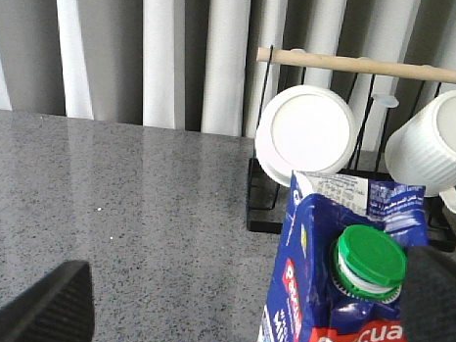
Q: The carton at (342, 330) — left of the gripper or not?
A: nope
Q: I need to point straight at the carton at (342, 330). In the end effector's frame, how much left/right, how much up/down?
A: right by 34 mm, then down by 56 mm
